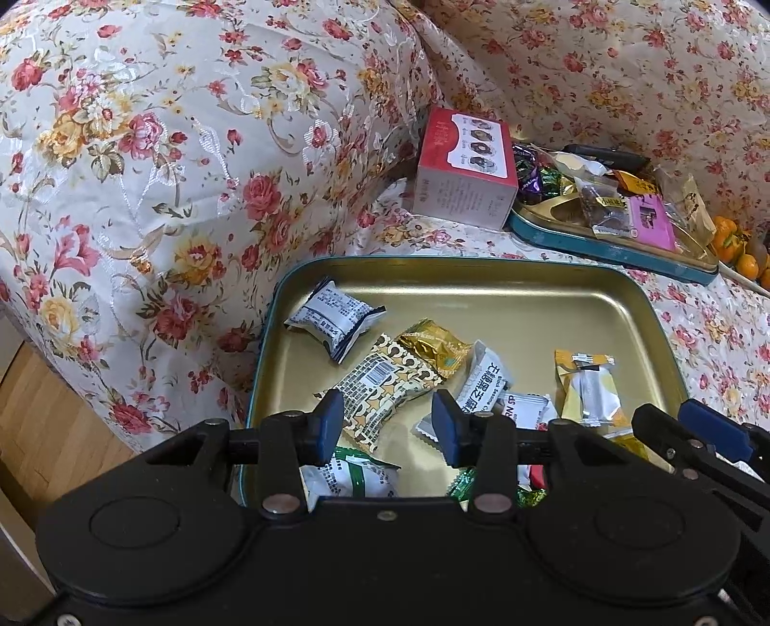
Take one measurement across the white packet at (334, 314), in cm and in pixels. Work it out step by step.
Physical span ≈ 4.7 cm
Edge pixels: (311, 294), (358, 336)
Span in the image = √((358 − 311)² + (336 − 294)²) = 63 px
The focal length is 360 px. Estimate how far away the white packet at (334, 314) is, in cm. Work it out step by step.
Distance = focal length × physical span ÷ span in the image = 360 × 4.7 ÷ 63 = 26.9 cm
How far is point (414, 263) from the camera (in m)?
0.283
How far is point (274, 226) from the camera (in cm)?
20.2
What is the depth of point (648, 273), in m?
0.326
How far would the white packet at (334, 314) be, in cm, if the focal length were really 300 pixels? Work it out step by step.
Distance = focal length × physical span ÷ span in the image = 300 × 4.7 ÷ 63 = 22.4 cm
